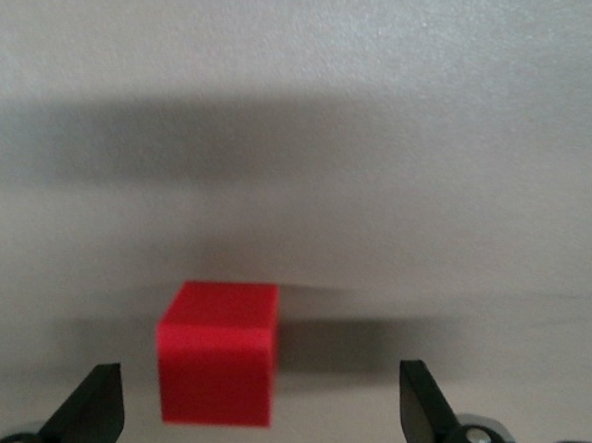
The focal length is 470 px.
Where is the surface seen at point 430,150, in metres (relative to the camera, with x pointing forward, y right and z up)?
(0.156, 0.045, 0.024)

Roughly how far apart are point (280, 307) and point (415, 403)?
0.060m

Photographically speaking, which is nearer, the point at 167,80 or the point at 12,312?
the point at 167,80

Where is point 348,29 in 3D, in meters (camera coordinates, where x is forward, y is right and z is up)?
(0.146, 0.017, 0.061)

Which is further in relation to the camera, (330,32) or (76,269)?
(76,269)

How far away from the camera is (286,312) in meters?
0.174

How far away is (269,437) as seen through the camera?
0.620ft

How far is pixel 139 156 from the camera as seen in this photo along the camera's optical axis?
15.9 cm

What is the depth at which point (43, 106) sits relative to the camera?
0.155 m

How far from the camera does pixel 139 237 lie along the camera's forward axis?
16.7cm

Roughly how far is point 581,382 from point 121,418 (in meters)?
0.165

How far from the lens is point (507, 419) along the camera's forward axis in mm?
184

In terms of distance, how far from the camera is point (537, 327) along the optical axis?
17.3 centimetres

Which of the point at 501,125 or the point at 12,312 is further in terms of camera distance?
the point at 12,312

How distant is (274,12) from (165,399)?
0.127 meters

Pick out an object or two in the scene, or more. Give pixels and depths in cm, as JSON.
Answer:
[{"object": "red cube", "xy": [218, 354], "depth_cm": 14.6}]

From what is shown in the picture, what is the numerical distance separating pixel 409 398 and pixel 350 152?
78mm

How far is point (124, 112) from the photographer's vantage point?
0.155m
